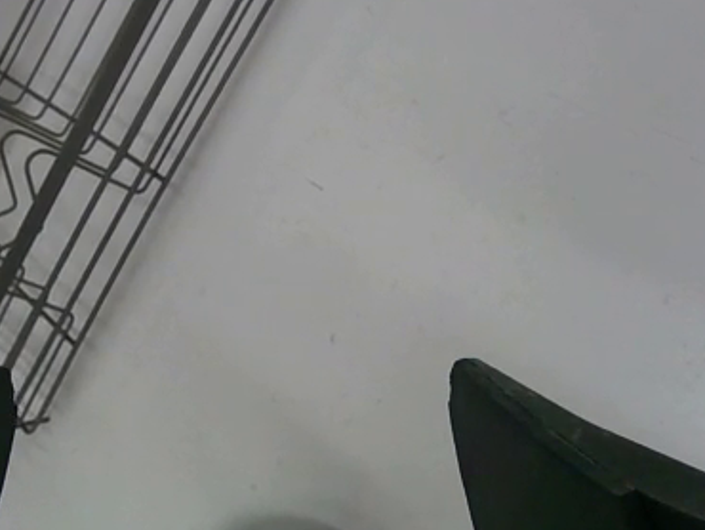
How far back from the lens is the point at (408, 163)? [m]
0.374 m
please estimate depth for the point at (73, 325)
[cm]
45.3 cm
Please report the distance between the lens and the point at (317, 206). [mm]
392 mm
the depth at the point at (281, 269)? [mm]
393 mm
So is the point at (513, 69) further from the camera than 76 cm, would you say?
nope
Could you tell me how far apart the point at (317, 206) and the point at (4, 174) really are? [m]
0.264 m
